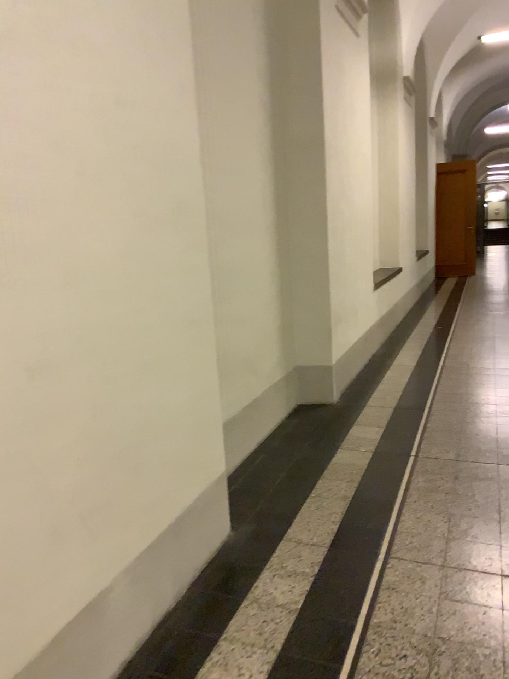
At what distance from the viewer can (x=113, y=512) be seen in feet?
5.55

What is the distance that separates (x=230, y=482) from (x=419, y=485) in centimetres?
94

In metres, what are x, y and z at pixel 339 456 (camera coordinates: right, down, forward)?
(0.48, 0.70, 3.17)

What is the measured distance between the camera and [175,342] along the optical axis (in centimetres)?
202

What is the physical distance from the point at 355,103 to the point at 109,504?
13.1 ft

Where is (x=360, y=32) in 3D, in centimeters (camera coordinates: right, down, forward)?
(90, -251, 471)

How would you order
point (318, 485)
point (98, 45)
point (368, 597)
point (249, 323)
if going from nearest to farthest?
point (98, 45), point (368, 597), point (318, 485), point (249, 323)

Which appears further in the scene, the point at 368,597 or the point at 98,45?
the point at 368,597

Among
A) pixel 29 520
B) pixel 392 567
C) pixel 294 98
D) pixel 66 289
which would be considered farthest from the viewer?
pixel 294 98

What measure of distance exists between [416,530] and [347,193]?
109 inches

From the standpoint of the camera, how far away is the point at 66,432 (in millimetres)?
1486

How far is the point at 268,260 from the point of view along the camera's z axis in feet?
11.8

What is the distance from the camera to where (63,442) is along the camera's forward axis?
1.48m

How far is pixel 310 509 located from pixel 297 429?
1041 mm

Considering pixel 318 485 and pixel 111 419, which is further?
pixel 318 485

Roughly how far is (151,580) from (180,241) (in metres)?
1.17

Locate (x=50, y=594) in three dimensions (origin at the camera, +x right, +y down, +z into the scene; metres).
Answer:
(-0.52, 0.67, 1.44)

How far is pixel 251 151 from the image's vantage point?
3334 mm

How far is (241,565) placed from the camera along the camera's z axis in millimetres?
2201

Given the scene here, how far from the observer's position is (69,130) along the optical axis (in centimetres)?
148

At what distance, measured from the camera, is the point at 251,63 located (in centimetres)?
328

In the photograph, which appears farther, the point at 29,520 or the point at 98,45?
the point at 98,45

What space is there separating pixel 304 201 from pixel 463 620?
112 inches
